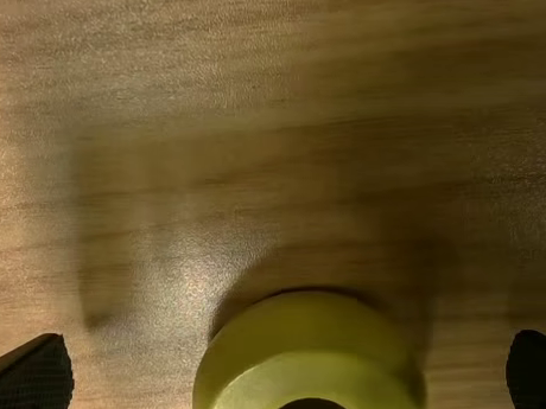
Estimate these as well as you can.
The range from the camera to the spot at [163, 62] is 3.2 inches.
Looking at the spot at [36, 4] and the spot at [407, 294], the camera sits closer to the spot at [36, 4].
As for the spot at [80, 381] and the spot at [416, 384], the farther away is the spot at [80, 381].
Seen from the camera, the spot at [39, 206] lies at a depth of 3.6 inches.
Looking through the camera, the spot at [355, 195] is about 3.6 inches away.
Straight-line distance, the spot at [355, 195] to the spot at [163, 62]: 1.7 inches.
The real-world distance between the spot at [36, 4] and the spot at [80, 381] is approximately 3.2 inches.
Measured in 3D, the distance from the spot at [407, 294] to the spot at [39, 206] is 3.1 inches.
